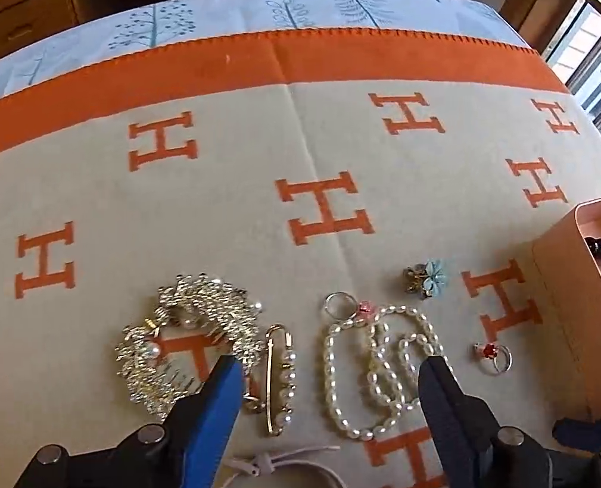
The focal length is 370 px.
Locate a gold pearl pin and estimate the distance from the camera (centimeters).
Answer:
[279, 380], 16.4 centimeters

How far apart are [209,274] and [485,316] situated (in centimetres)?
15.4

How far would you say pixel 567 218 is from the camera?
0.576 ft

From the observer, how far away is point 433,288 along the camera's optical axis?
0.180m

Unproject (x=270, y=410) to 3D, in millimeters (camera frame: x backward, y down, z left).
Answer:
(-158, 77, 15)

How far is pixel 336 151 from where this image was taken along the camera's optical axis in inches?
8.93

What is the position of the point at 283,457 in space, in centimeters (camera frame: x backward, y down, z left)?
(-14.6, 9.7, 0.9)

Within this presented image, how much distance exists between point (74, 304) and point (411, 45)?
0.333 metres

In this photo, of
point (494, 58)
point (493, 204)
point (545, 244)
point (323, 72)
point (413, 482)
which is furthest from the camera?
point (494, 58)

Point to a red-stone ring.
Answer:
(494, 357)

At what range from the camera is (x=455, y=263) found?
20.0cm

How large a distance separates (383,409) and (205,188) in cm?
15.5

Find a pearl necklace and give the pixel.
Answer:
(376, 368)

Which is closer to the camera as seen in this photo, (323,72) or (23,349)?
(23,349)

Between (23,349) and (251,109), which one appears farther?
(251,109)

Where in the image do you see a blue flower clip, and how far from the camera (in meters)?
(425,277), 0.181 meters

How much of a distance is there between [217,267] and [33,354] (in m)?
0.120

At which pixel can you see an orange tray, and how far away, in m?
[561, 285], 0.185 m

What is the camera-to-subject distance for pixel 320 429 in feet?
0.514

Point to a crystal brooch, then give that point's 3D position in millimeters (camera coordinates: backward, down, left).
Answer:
(177, 344), at (-169, 49, 61)

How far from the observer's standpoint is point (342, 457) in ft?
0.495

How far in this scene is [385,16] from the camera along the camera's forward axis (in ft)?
1.037

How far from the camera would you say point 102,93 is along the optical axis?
240 millimetres
